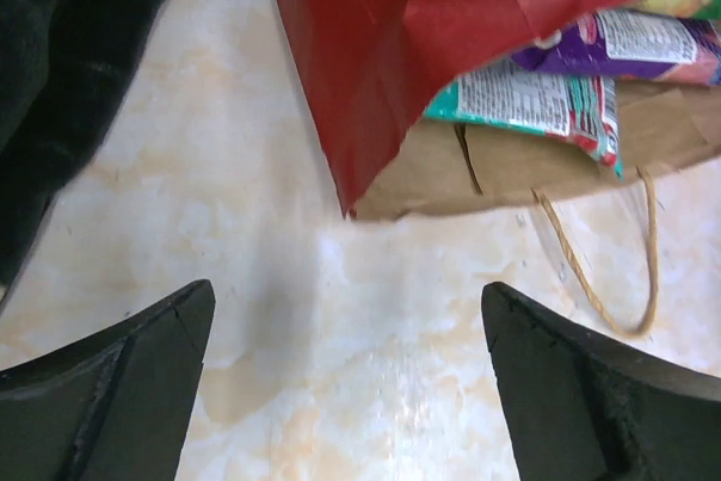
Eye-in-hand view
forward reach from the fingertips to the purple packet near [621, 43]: 5.8 inches
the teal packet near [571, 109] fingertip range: 6.8 inches
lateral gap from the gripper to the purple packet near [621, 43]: Right: 5.5 inches
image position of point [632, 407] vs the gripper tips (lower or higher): Lower
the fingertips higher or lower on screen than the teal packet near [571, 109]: Lower
